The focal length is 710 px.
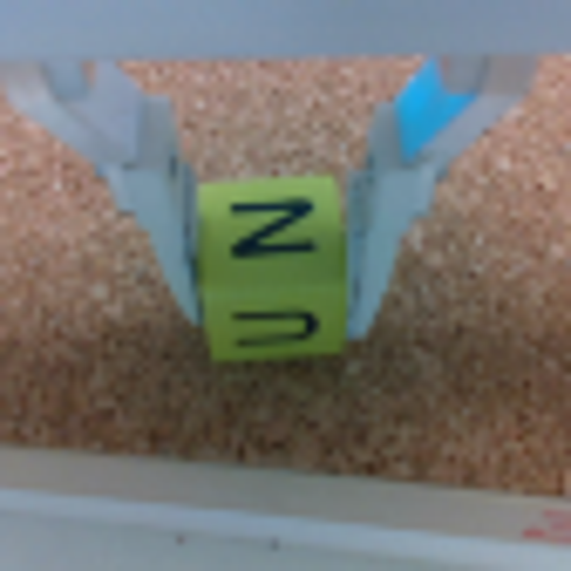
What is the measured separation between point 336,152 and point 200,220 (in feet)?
0.234

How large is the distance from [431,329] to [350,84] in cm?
9.8

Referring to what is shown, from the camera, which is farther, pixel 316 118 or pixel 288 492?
pixel 316 118

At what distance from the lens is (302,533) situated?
0.238m

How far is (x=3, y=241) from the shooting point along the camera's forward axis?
0.705ft

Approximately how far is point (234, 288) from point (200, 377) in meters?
0.031

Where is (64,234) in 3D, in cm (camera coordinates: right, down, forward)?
(-6.9, -1.6, 21.6)

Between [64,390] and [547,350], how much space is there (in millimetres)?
128

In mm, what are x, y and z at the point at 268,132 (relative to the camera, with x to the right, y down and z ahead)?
(-8, -51, 237)

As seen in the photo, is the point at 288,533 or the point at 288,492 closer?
the point at 288,492

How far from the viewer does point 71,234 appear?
0.216 meters

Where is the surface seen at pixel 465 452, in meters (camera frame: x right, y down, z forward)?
(0.043, 0.041, 0.177)

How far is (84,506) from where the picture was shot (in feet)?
0.780

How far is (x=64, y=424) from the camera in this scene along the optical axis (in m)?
0.184

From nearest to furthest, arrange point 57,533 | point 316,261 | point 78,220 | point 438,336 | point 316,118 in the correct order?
1. point 316,261
2. point 438,336
3. point 78,220
4. point 316,118
5. point 57,533

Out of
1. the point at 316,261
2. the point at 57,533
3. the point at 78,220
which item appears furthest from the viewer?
the point at 57,533

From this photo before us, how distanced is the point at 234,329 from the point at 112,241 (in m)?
0.054

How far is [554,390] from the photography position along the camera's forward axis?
18.5cm

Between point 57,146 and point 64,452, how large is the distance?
105 mm

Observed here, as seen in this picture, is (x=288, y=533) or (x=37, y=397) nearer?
(x=37, y=397)

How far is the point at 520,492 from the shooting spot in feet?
0.567

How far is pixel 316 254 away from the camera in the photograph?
174mm

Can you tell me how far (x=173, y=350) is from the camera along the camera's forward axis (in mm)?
194
